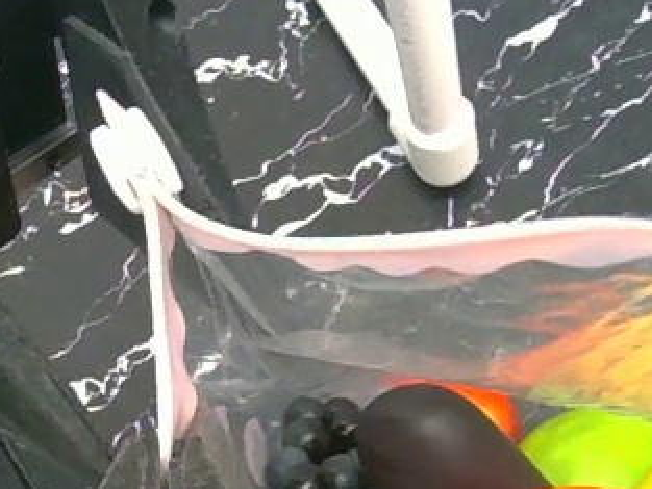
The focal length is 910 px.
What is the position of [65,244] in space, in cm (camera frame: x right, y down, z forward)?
(-16.0, -0.1, 54.2)

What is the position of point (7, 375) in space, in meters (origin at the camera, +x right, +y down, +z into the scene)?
(-0.064, 0.026, 0.173)

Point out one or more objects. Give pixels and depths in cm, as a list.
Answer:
- white slider [132, 152]: 20.1 cm

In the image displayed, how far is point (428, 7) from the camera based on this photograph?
1.252ft

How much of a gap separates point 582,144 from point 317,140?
14.0cm

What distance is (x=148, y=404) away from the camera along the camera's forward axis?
476mm

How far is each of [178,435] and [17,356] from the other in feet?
0.169

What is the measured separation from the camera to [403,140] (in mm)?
476

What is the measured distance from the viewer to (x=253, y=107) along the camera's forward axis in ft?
1.827

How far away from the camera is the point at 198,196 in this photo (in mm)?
198

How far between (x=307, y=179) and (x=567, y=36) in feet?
0.519

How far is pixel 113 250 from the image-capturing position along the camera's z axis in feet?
1.743

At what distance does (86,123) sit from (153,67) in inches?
1.23

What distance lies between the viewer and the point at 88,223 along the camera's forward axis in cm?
54.5

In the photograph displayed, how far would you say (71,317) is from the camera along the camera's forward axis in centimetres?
51.5
